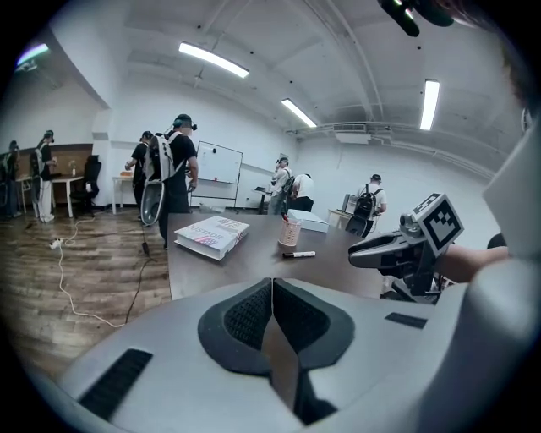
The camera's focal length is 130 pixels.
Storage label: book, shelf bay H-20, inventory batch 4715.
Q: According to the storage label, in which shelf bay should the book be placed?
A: The book should be placed in shelf bay H-20.
Q: How far away from the viewer does the point at (x=364, y=250) sit? (in m) Round it.
A: 0.2 metres
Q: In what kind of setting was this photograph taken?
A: It was taken in a large indoor room with white walls that resembles a workshop or training space.
Q: Depth of the spot at (x=297, y=254) from the viewer? (in m) Round it.
A: 0.4 metres
Q: What's the distance to the point at (x=327, y=105) from the camera position? (in m) Round it.
A: 2.6 metres
Q: how far between the spot at (x=297, y=254) and the point at (x=271, y=172)
(in m) Round it.
A: 4.2 metres
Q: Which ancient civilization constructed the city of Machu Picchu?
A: The Inca civilization
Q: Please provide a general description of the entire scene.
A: A gripper is held over a dark table on which a thick book, a cup-like container and a marker pen are placed, with a second gripper visible on the right. Behind the table, several people wearing headgear, some with backpacks, stand at other workstations. A whiteboard is positioned near the far wall, and bright strip lights hang from the ceiling.
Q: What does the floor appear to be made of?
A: The floor appears to be made of wood or wood-look planks.
